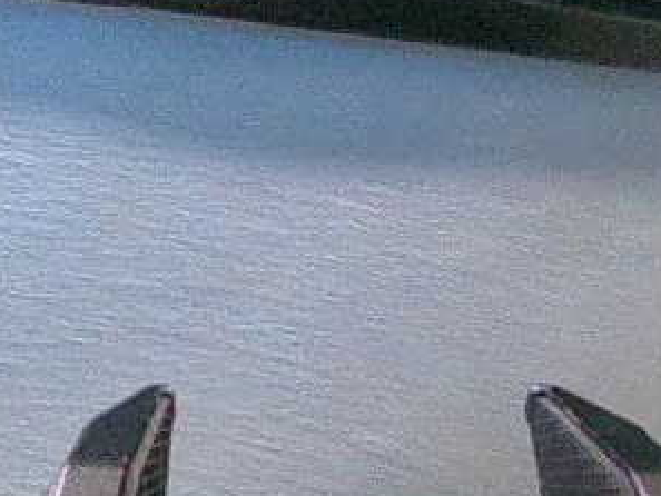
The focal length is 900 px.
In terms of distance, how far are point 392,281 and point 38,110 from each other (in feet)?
0.667

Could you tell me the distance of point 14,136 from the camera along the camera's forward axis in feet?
0.989

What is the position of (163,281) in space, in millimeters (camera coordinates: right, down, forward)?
(-66, 13, 354)

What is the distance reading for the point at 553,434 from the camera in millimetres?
105

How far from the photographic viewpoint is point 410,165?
17.21 inches

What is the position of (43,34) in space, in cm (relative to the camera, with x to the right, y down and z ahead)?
(-9.7, -7.2, 30.2)

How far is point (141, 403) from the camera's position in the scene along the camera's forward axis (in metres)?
0.098

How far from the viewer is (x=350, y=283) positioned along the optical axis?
16.86 inches

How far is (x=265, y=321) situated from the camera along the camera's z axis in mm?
397

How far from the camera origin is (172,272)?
356 millimetres

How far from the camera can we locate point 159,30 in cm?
33.0

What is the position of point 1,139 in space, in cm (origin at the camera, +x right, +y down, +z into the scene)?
(-11.1, -3.7, 29.9)

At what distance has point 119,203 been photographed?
0.333 meters
